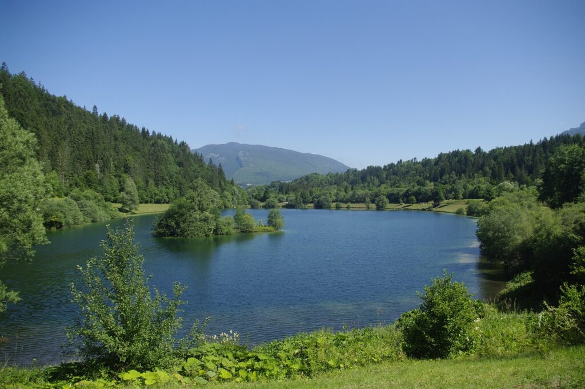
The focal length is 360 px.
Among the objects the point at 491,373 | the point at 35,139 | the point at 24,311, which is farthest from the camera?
the point at 24,311

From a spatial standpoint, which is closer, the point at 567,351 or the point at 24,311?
the point at 567,351

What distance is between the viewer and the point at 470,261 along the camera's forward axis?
47.2 meters

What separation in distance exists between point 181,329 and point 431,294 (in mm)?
17210

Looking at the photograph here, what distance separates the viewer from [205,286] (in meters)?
36.5

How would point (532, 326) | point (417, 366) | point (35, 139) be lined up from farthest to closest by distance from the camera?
1. point (35, 139)
2. point (532, 326)
3. point (417, 366)

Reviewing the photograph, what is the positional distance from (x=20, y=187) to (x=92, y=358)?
11116 millimetres

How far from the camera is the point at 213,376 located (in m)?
11.8

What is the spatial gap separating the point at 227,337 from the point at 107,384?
8051 millimetres

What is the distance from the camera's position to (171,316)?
12109mm

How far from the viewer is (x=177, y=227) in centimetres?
7381

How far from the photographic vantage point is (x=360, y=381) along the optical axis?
1024 cm

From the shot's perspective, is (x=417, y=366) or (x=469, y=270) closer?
(x=417, y=366)

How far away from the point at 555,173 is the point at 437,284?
62114 mm

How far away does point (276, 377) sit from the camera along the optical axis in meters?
11.8

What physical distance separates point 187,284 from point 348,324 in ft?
63.4

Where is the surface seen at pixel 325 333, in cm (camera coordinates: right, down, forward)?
(153, 638, 1648)

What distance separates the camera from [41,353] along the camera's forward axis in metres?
20.7

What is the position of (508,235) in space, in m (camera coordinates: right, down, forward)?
(24.41, 4.68, 40.59)

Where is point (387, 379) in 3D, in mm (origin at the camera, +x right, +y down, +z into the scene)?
(2689, 5256, 10227)

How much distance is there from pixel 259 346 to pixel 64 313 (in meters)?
19.9

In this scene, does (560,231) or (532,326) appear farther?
(560,231)

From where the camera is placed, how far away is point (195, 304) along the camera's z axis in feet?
100.0
